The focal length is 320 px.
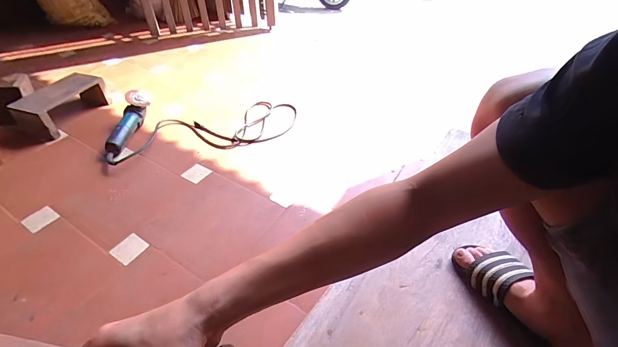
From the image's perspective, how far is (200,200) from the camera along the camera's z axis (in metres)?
0.963

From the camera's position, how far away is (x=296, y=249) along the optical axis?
0.306 metres

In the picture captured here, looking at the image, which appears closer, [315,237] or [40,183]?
[315,237]

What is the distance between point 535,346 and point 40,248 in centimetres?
113.9

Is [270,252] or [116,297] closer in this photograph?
[270,252]

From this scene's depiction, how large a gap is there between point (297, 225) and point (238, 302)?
625 mm

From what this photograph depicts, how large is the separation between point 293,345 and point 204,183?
2.043 feet

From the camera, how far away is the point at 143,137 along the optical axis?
3.817 feet

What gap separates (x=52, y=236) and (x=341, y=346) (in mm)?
821

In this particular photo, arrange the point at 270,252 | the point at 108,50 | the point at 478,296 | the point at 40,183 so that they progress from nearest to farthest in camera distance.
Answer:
the point at 270,252, the point at 478,296, the point at 40,183, the point at 108,50

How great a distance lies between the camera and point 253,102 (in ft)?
4.536

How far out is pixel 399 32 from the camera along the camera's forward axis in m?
0.679

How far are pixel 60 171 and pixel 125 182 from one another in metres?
0.219

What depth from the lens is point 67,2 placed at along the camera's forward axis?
179.7 cm

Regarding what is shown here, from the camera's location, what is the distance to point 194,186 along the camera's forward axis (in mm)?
1014

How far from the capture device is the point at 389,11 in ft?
1.913

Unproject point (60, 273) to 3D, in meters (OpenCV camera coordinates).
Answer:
(-0.606, 0.246, 0.776)

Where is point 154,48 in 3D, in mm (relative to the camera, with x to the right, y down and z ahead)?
(-939, -762, 1928)

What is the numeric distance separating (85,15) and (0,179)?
1.332 metres

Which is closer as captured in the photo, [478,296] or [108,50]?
[478,296]

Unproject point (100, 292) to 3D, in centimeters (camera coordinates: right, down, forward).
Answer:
(-48.8, 27.9, 74.3)

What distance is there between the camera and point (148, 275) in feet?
2.532

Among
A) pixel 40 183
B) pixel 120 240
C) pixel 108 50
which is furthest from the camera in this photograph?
pixel 108 50
